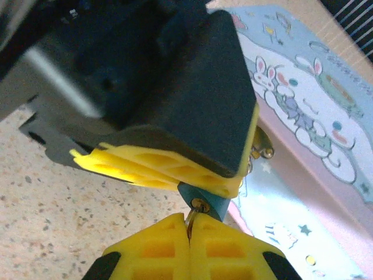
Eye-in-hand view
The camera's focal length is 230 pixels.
up/down move to align with the padlock at (207, 201) (tool frame): 0.01 meters up.
